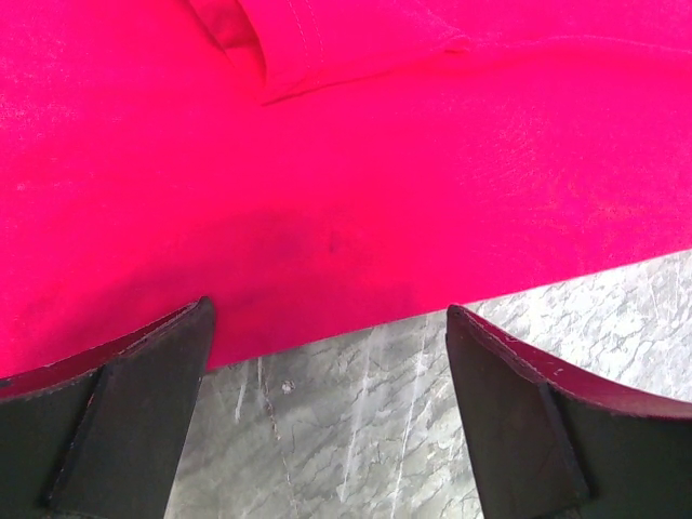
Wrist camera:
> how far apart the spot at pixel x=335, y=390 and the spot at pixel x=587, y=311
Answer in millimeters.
171
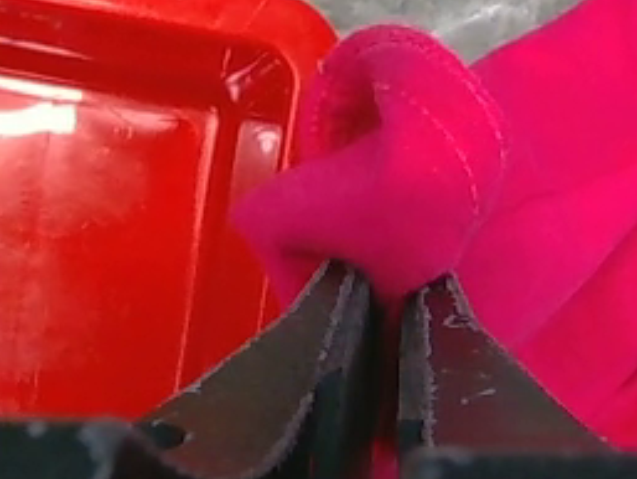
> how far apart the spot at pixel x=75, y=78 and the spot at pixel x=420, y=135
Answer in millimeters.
162
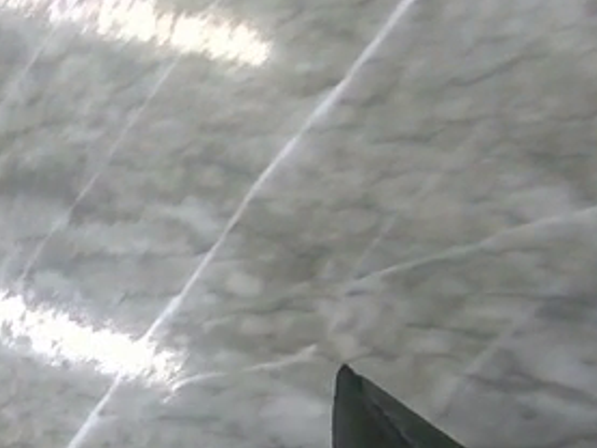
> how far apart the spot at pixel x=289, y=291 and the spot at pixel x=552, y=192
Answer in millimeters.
71
